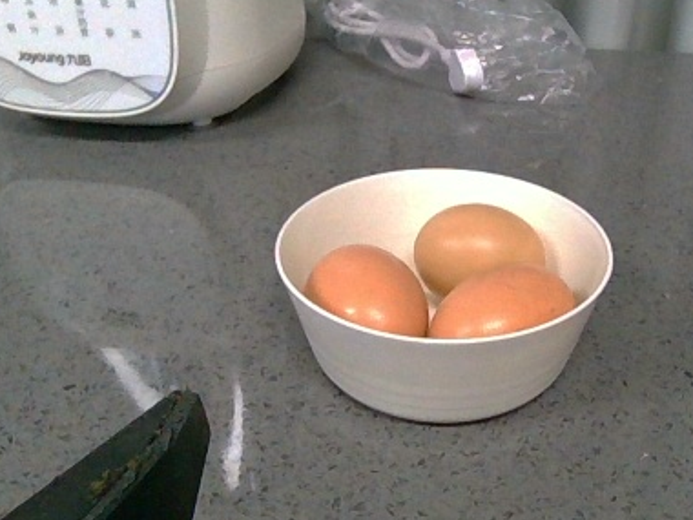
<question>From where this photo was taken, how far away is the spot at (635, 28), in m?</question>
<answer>0.644 m.</answer>
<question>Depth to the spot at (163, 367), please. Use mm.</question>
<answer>279 mm.</answer>
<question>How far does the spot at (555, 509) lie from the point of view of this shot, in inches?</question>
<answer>8.3 in.</answer>
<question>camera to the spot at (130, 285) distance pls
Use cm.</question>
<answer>32.9 cm.</answer>
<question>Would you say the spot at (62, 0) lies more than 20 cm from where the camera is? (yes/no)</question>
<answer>Yes.</answer>
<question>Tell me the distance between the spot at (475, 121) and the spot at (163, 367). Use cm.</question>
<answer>29.2 cm.</answer>
